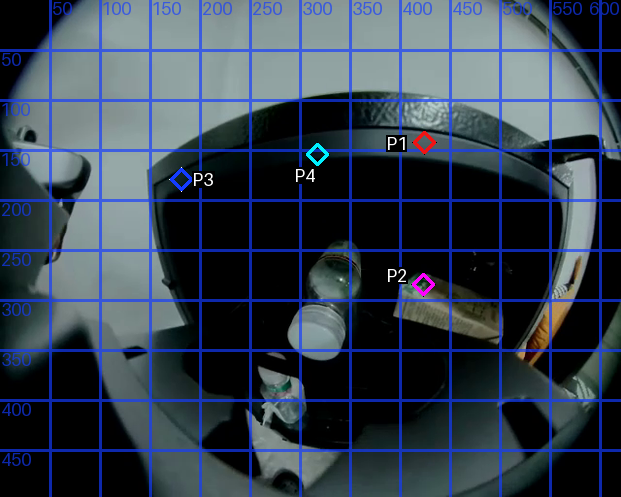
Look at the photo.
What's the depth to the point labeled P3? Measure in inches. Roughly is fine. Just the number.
3
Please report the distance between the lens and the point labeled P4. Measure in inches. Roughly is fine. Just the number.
2
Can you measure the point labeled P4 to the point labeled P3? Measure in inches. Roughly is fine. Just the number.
4
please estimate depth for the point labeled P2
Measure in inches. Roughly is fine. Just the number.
5
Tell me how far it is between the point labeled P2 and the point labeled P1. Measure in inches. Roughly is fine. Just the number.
5
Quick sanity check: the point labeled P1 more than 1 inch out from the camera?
Yep
